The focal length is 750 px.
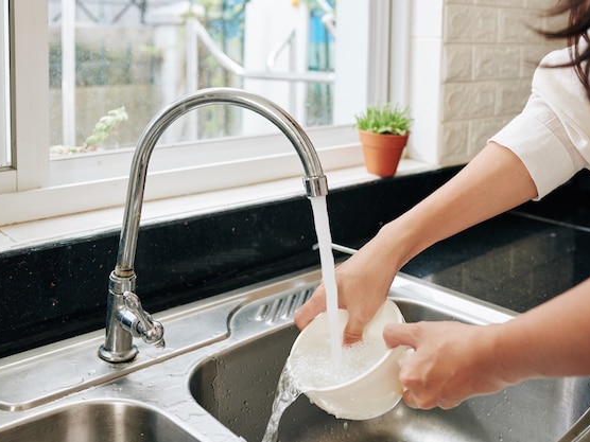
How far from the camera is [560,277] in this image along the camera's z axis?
57.6 inches

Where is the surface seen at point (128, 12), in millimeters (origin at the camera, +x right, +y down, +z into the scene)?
(-339, -426, 1539)

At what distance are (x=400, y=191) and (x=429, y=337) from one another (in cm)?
82

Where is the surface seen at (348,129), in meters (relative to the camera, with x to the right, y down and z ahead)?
(0.12, -0.21, 1.75)

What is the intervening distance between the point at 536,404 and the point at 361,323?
34cm

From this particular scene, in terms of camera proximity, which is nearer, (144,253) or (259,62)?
(144,253)

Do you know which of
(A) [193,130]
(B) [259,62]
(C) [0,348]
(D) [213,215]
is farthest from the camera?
(B) [259,62]

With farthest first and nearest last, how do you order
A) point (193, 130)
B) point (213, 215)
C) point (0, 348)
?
1. point (193, 130)
2. point (213, 215)
3. point (0, 348)

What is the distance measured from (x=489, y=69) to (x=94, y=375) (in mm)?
1167

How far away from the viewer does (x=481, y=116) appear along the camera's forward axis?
176 cm

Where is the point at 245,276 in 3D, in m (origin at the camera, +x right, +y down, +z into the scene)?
(-0.09, 0.10, 1.35)

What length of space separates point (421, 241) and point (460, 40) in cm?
75

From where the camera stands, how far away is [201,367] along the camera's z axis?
3.57 ft

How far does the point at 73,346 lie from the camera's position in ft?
3.61

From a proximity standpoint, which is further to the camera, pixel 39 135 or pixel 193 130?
pixel 193 130

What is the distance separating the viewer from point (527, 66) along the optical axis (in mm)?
1832

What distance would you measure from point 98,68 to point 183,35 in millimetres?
436

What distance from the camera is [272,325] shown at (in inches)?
47.5

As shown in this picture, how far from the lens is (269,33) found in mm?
2247

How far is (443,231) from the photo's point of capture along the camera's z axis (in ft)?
3.51

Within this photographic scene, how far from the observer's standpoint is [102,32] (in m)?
1.47

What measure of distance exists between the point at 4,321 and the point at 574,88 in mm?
849
